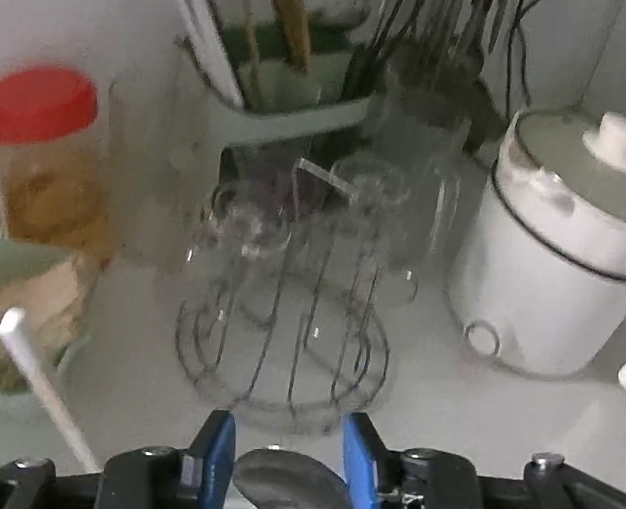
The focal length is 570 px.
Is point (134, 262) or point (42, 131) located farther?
point (134, 262)

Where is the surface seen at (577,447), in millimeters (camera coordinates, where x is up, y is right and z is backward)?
(-161, 228, -437)

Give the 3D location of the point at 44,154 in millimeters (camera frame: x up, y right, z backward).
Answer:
(75, -192, -383)

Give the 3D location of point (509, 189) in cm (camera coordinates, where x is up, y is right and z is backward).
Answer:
(5.2, 15.3, -43.3)

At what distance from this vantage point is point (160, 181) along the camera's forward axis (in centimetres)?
50.9

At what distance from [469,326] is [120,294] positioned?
0.297 m

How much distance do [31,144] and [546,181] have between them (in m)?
0.368

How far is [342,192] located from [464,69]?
10.91 inches

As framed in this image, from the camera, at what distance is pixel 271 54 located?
0.504m

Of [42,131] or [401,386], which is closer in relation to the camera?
[42,131]

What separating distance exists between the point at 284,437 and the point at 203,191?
0.697ft

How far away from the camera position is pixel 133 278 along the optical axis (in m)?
0.490

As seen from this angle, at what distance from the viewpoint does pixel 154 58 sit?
1.583 ft

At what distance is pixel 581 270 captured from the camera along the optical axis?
1.316ft

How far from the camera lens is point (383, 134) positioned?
1.646 ft

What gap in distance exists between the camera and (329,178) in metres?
0.407

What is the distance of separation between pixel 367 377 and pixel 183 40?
0.327 metres

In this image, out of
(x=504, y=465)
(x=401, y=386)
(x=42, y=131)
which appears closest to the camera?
(x=42, y=131)

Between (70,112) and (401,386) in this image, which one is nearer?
(70,112)

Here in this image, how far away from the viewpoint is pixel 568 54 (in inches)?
35.04

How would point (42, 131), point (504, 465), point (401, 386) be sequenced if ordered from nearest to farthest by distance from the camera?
point (42, 131)
point (504, 465)
point (401, 386)

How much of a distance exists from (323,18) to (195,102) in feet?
0.550

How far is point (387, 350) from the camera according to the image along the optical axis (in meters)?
0.475
